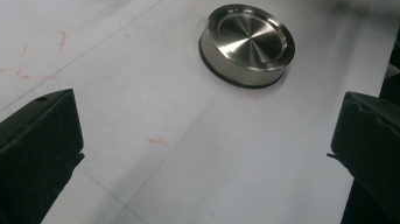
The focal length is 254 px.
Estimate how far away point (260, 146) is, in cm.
17.0
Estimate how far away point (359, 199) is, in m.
0.162
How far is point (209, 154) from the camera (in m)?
0.159
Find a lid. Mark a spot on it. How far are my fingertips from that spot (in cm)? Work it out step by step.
Where the fingertips would meet: pixel (202, 112), depth ≈ 10.8 cm
Lid: pixel (248, 43), depth ≈ 19.1 cm
Forward = object depth - fingertip depth = 19.1 - 10.8 = 8.3 cm
Right of the fingertips ≈ 3.8 cm
Down from the fingertips ≈ -5.5 cm
Straight-line distance = √(forward² + right² + down²) = √(8.3² + 3.8² + (-5.5)²) = 10.7 cm
